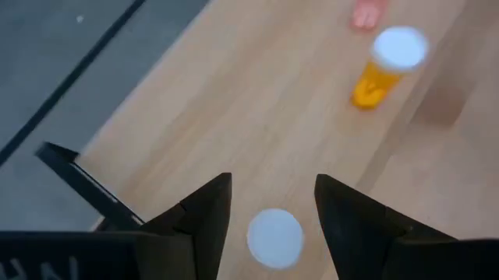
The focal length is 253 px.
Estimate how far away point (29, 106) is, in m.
1.163
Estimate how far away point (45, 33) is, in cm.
130.5
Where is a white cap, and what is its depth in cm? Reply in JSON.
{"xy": [274, 235], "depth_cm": 11.8}
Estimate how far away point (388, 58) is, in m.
0.139
